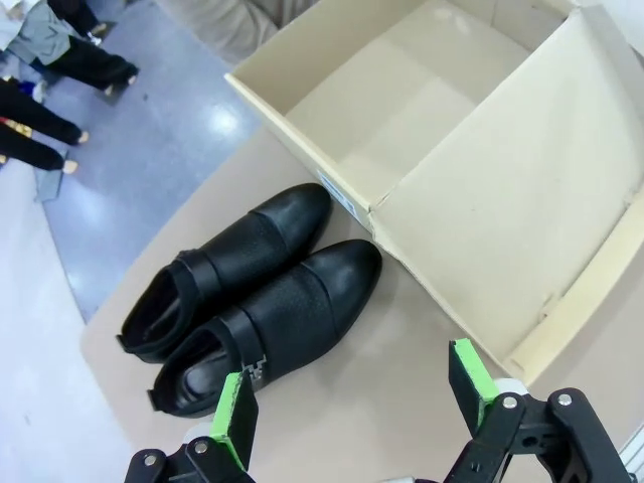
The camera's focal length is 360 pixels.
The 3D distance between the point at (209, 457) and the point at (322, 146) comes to 0.38 meters.
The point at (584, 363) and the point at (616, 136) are 0.25 meters apart.
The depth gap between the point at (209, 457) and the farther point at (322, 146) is 0.33 meters.
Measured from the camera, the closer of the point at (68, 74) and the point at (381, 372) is the point at (381, 372).
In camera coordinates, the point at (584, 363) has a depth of 0.31 meters.
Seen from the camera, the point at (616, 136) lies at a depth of 0.29 meters.
